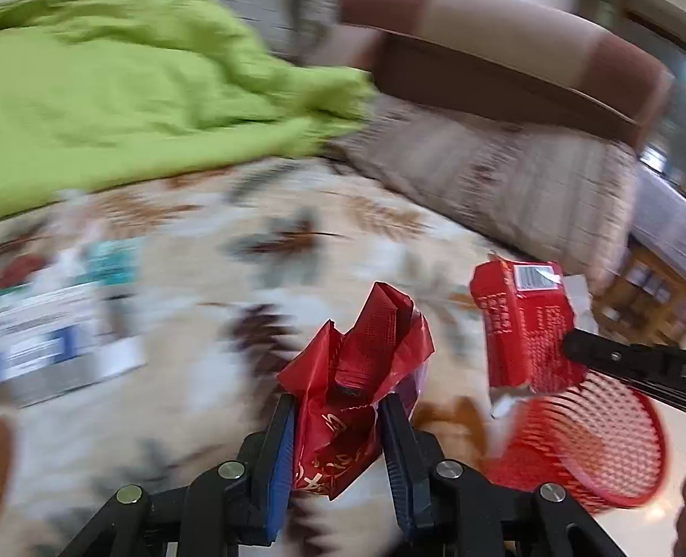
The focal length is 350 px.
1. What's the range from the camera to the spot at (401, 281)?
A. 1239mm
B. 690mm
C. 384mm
C
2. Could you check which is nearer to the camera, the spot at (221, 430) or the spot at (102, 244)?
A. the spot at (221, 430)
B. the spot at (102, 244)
A
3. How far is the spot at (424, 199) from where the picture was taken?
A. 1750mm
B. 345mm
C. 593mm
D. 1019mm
C
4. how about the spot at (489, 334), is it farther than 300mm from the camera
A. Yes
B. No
B
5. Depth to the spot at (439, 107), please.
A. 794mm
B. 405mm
A
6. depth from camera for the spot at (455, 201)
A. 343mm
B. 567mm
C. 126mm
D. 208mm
B
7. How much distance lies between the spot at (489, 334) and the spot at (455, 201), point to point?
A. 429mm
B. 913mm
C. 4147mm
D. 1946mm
A
